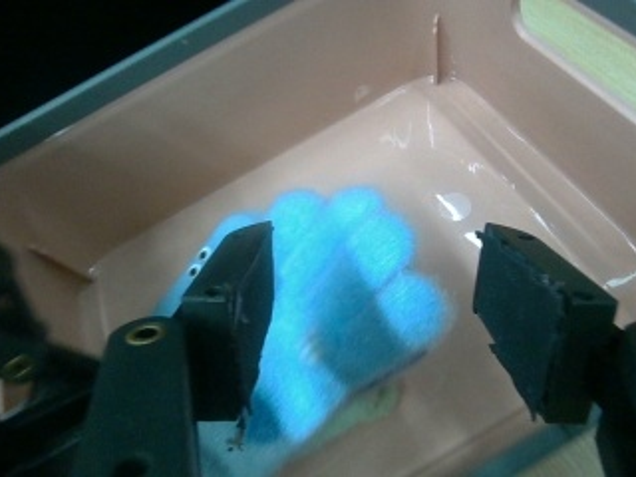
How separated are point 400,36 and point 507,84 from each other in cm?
6.0

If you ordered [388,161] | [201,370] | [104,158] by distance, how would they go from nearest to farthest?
[201,370]
[104,158]
[388,161]

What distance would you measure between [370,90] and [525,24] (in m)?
0.086

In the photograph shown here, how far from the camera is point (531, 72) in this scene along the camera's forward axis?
184 millimetres

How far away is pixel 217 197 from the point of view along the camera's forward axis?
0.245 meters

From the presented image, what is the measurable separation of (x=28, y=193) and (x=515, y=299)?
0.691ft

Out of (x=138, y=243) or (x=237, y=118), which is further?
(x=138, y=243)

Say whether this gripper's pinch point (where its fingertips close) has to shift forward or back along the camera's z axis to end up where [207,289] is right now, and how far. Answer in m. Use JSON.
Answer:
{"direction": "back", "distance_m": 0.038}

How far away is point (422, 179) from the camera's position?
0.715 ft

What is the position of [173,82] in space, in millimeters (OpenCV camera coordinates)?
(-64, -69, 193)

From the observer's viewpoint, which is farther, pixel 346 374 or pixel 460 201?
pixel 460 201

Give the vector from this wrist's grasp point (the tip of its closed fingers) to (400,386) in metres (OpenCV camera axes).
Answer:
(0.021, 0.054, 0.064)

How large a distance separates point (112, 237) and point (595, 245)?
0.239m

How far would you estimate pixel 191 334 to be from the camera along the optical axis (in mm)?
72

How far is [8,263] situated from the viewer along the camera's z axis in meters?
0.085

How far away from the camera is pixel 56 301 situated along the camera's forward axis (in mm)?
221

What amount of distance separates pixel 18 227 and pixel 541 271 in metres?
0.224

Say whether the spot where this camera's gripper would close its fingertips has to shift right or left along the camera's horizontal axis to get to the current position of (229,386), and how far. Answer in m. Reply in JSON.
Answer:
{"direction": "left", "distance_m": 0.028}

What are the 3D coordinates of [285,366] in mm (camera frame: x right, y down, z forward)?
(-10, 39, 131)

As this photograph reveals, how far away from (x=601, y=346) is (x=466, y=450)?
11.3 cm

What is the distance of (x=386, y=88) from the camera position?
0.244 metres

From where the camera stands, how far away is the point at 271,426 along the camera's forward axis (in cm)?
12.5

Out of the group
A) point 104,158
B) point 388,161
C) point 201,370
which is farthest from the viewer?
point 388,161

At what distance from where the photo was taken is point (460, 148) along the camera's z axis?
220mm

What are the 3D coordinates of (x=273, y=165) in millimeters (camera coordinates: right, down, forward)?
(-25, -41, 245)

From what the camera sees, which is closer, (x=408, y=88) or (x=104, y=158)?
(x=104, y=158)

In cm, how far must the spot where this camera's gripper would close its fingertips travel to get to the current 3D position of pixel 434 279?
9.2
